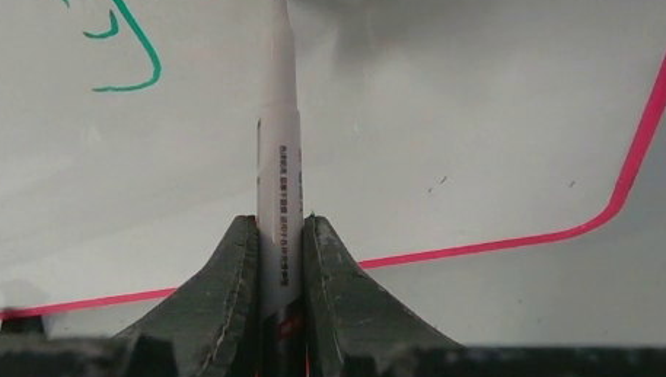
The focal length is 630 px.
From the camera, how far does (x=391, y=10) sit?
0.161 metres

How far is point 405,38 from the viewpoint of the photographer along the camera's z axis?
17.0cm

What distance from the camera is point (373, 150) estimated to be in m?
0.213

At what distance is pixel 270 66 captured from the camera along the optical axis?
0.145 metres

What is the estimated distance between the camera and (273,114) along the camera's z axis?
0.140 m

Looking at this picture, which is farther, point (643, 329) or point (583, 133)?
point (643, 329)

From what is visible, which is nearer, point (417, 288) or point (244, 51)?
point (244, 51)

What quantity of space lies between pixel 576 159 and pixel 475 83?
0.062 m

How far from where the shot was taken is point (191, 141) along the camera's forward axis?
202mm

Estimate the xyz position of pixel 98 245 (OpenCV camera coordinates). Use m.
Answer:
(-0.099, 0.024, 0.258)

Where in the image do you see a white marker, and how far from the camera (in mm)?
(279, 109), 140 mm

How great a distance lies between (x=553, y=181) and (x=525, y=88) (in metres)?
0.057

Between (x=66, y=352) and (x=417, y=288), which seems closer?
(x=66, y=352)

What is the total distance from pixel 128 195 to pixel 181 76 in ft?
0.229

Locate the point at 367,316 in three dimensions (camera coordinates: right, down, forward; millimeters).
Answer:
(5, 18, 90)

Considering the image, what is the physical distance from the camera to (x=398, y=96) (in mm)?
191

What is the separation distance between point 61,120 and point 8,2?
47 mm

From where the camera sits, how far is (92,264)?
27.4 cm

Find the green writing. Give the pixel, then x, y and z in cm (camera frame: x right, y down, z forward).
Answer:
[136,28], at (-5.2, -4.2, 16.0)
